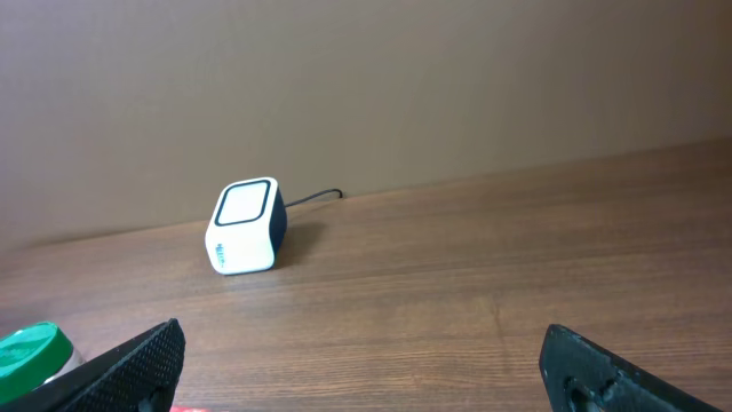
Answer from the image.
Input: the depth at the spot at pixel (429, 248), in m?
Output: 0.453 m.
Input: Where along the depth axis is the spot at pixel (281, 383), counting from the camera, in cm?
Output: 31.8 cm.
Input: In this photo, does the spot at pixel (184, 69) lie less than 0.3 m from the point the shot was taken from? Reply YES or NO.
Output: NO
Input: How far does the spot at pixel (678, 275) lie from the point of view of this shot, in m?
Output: About 0.333 m from the camera.
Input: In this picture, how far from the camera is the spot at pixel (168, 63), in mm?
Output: Estimated at 566 mm.
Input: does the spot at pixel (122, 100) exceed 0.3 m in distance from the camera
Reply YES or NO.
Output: YES
